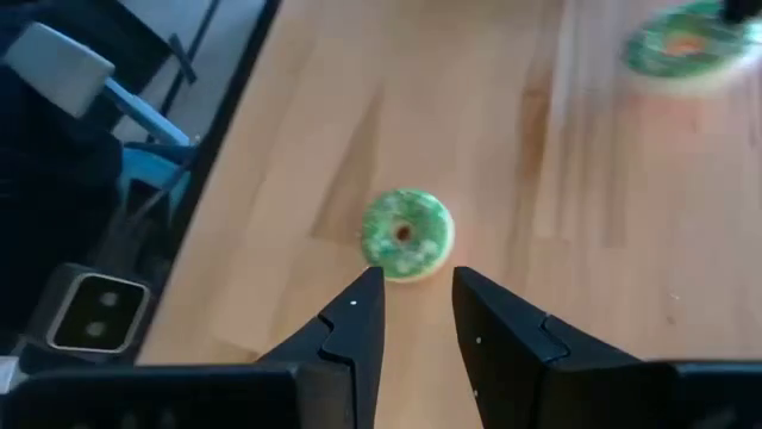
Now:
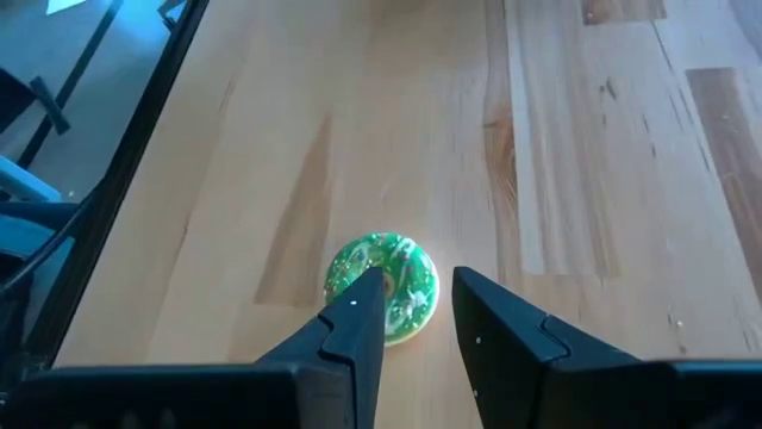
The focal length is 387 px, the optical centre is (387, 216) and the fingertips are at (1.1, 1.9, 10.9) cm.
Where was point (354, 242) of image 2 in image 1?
[385, 195]
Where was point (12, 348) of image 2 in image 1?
[151, 252]
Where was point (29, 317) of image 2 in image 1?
[163, 230]
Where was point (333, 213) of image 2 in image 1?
[377, 170]
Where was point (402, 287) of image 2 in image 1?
[419, 235]
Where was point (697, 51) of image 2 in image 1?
out of view
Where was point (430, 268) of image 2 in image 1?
[446, 222]
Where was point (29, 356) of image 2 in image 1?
[160, 260]
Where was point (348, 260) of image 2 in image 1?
[379, 209]
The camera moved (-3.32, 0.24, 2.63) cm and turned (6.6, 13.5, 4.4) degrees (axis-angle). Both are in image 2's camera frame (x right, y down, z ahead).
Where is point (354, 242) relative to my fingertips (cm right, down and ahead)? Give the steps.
In image 1: (385, 195)
Lens distortion: small
Without the rotation = (385, 195) rotated by (-6.6, -13.5, -4.4) degrees = (292, 244)
Parallax in x = 292 - 354 = -62 px
Pixels from centre = 292 - 387 = -95 px
Depth = (focal length * move right - pixels from centre * move ahead) / parallax = (387 * (-3.32) - (-95) * 2.63) / (-62) = (-1284.84 - (-249.85)) / (-62) = -1034.99 / (-62) = 16.7 cm
Right of the camera = (x - centre x) * depth / focal length = (354 - 387) * 16.7 / 387 = -1.4 cm
Down from the camera = (y - centre y) * depth / focal length = (242 - 216) * 16.7 / 387 = 1.1 cm
Offset = (right, down, depth) - fingertips = (-1.4, 1.1, 16.7) - (1.1, 1.9, 10.9) = (-2.5, -0.8, 5.8) cm
Between the fingers? no
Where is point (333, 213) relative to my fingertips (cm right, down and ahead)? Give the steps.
In image 1: (377, 170)
Lens distortion: small
Without the rotation = (377, 170) rotated by (-6.6, -13.5, -4.4) degrees = (282, 219)
Parallax in x = 282 - 333 = -51 px
Pixels from centre = 282 - 387 = -105 px
Depth = (focal length * move right - pixels from centre * move ahead) / parallax = (387 * (-3.32) - (-105) * 2.63) / (-51) = (-1284.84 - (-276.15)) / (-51) = -1008.69 / (-51) = 19.8 cm
Right of the camera = (x - centre x) * depth / focal length = (333 - 387) * 19.8 / 387 = -2.8 cm
Down from the camera = (y - centre y) * depth / focal length = (213 - 216) * 19.8 / 387 = -0.2 cm
Offset = (right, down, depth) - fingertips = (-2.8, -0.2, 19.8) - (1.1, 1.9, 10.9) = (-3.9, -2.1, 8.9) cm
Between the fingers? no
